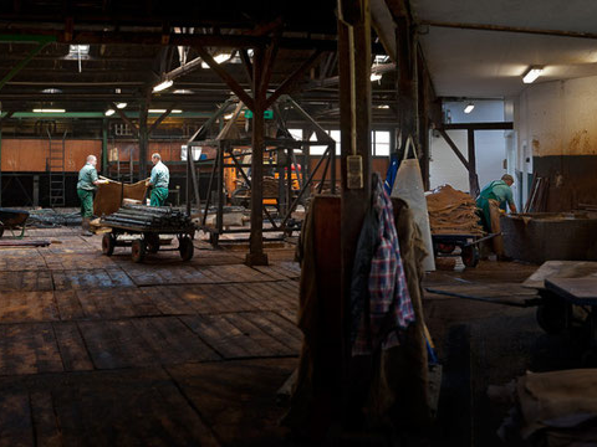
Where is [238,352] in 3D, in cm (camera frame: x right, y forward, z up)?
(-51, 582, -108)

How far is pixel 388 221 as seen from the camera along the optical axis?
13.5 ft

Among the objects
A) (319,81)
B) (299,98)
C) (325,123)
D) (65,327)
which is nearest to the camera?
(65,327)

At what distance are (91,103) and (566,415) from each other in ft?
89.7

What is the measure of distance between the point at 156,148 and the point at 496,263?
66.6ft

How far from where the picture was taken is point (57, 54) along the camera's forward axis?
15769 mm

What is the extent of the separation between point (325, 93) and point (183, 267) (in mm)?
10842

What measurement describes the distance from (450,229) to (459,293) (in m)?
2.91

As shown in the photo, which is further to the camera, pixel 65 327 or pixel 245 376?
pixel 65 327

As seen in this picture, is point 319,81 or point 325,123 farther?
point 325,123

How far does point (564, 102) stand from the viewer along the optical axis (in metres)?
15.4

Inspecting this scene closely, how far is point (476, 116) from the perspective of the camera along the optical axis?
96.9 ft

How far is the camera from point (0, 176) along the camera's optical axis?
2780 cm

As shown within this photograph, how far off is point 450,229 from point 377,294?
778 cm

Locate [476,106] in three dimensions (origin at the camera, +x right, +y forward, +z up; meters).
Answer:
(7.50, 29.76, 4.95)

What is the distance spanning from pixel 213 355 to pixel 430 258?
2.05m

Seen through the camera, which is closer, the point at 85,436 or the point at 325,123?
the point at 85,436

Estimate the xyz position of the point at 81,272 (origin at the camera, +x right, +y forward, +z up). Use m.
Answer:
(-3.33, 10.56, -0.75)

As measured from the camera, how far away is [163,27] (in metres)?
10.9

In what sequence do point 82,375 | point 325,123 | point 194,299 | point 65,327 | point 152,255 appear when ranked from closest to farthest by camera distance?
point 82,375 → point 65,327 → point 194,299 → point 152,255 → point 325,123

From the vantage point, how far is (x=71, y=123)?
3012cm

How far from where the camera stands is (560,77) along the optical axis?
15140mm

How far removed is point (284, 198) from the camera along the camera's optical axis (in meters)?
16.7
